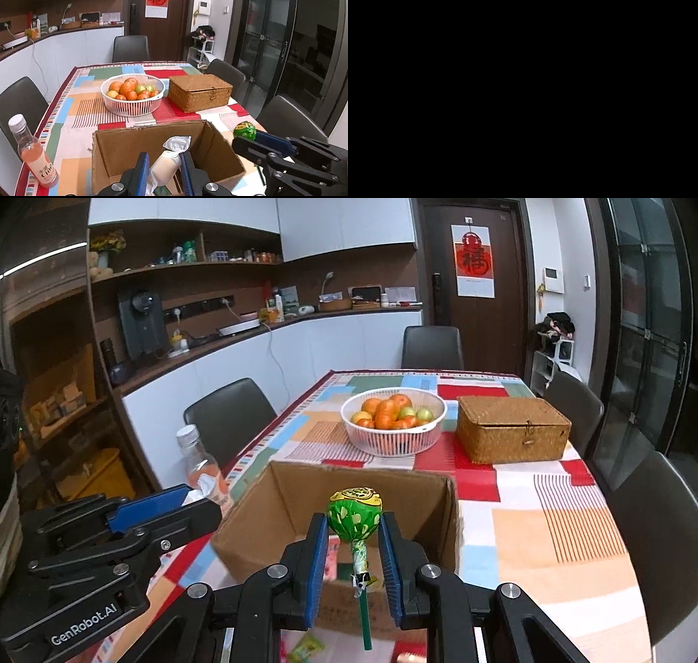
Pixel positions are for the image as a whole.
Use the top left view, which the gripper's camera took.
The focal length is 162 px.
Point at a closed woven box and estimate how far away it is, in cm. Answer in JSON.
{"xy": [199, 92], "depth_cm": 59.4}
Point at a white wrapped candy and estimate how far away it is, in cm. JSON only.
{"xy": [166, 166], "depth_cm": 11.4}
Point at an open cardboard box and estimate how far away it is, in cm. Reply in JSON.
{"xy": [108, 147], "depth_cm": 30.3}
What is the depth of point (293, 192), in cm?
6.5
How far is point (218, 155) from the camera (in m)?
0.305
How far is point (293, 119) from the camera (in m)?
0.551
